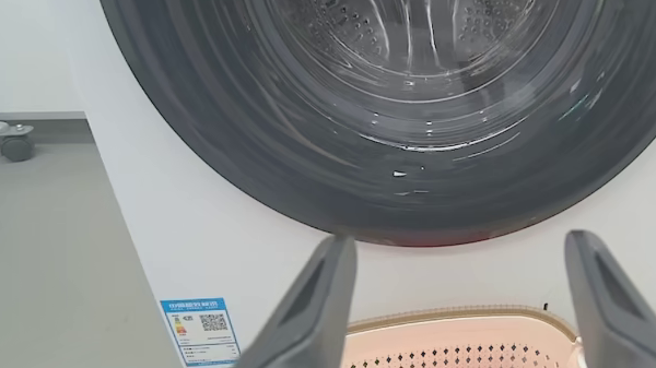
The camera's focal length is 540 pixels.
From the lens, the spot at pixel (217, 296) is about 599 mm away.
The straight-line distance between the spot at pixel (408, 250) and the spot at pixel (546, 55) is 235 mm.
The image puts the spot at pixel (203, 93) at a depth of 450 mm.
